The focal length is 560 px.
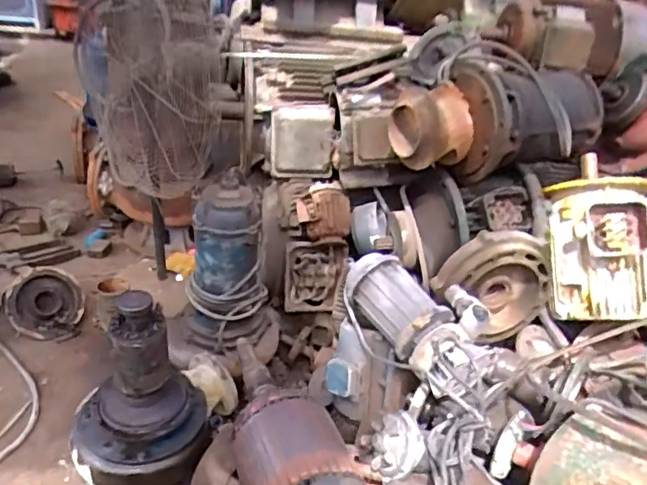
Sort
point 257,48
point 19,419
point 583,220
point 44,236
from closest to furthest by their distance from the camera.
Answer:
point 583,220
point 19,419
point 257,48
point 44,236

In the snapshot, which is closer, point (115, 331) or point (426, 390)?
point (115, 331)

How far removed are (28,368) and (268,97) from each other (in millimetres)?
1220

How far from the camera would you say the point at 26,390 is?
1797 mm

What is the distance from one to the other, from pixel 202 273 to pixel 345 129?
2.034 ft

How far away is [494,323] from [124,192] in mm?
1516

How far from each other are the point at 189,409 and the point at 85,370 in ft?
1.752

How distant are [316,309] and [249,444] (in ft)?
2.561

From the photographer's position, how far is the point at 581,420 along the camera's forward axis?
3.689ft

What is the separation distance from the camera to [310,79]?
6.338 feet

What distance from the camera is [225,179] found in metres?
1.580

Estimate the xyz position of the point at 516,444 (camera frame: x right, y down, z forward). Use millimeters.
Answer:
(455, 476, 1319)

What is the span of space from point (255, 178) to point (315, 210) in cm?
51.2

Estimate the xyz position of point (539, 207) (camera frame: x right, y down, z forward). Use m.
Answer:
(0.598, -0.097, 1.549)

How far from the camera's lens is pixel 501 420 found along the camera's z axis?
4.828 ft

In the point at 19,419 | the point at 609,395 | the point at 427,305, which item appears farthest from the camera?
the point at 19,419

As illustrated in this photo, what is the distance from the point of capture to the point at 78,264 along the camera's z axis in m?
2.510

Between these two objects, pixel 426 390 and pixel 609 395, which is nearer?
pixel 609 395

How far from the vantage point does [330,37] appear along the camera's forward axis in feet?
6.701

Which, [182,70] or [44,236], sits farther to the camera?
[44,236]

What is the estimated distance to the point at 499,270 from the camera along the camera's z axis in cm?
151.5

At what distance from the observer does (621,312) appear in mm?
1504

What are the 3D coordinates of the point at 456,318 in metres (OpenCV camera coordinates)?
(0.336, 0.193, 1.410)
